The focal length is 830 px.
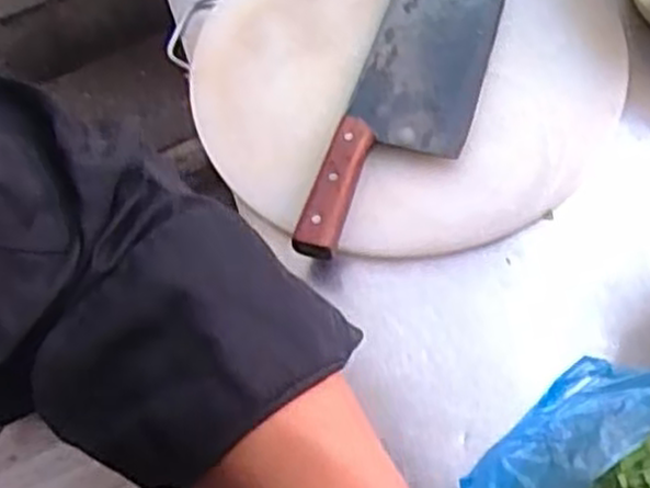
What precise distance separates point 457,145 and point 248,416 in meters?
0.387

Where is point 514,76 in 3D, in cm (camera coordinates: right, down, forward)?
(16.1, -14.2, 68.2)

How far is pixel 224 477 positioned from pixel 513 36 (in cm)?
50.7

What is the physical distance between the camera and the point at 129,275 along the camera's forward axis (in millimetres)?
333

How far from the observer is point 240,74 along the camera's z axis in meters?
0.717

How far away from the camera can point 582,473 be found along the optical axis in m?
0.454

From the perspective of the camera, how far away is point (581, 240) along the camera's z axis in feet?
2.017

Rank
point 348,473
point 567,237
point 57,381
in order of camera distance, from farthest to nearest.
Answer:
point 567,237 → point 57,381 → point 348,473

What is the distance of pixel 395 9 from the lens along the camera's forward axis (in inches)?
28.37

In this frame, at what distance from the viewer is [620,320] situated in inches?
23.19

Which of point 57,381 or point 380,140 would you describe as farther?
point 380,140

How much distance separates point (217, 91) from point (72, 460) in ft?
3.146

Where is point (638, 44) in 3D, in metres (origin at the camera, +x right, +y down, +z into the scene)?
(0.279, -0.178, 0.702)

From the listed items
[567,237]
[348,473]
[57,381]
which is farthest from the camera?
[567,237]

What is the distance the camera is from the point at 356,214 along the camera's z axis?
2.108 ft

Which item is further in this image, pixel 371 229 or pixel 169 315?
pixel 371 229

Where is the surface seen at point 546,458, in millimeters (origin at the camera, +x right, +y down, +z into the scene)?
(127, 122, 466)

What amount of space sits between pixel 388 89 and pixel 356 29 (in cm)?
8.0

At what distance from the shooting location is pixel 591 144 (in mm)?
647

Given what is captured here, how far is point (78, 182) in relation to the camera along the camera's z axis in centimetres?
32.6

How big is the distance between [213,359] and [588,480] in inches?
9.85

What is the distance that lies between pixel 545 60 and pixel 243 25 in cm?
26.6

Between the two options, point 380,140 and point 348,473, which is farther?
point 380,140
